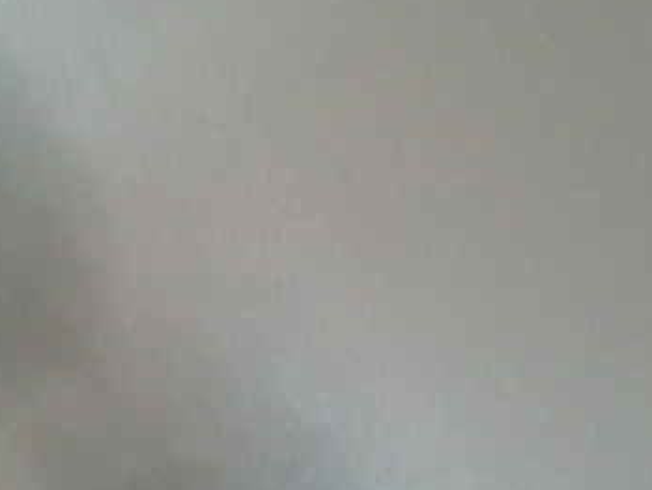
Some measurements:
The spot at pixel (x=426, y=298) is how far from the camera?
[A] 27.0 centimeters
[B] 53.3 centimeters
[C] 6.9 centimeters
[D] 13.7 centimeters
[A] 27.0 centimeters
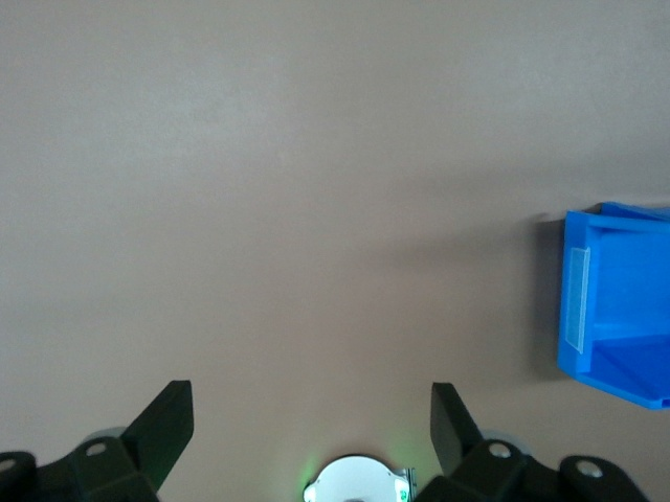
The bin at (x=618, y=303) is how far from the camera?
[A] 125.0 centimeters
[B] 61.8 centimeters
[B] 61.8 centimeters
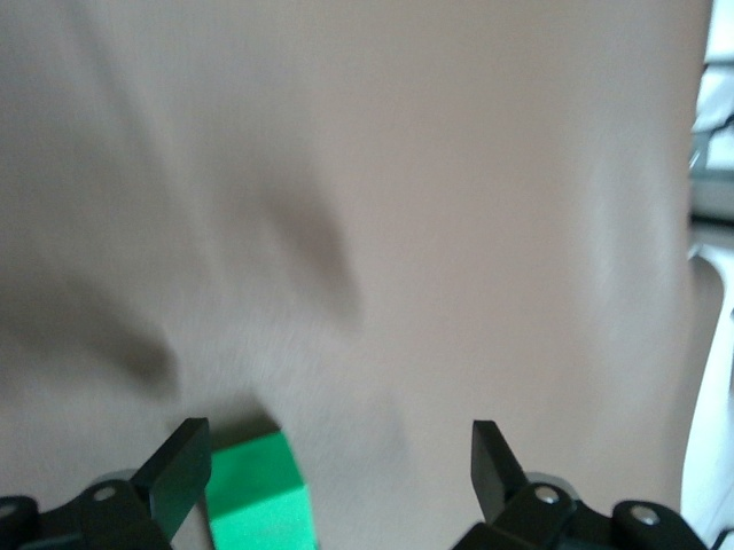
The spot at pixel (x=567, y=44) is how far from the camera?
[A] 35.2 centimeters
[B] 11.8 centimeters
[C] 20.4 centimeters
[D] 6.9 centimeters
[C] 20.4 centimeters
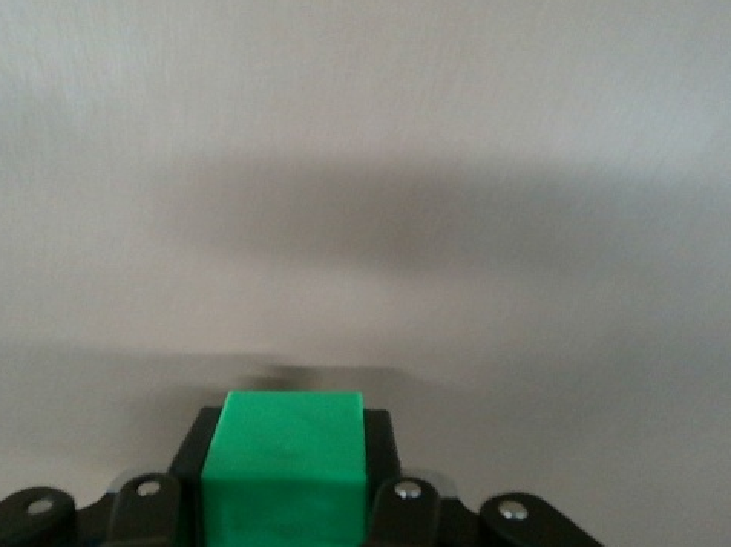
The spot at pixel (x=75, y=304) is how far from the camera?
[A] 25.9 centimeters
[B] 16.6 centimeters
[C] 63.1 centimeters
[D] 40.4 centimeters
[B] 16.6 centimeters
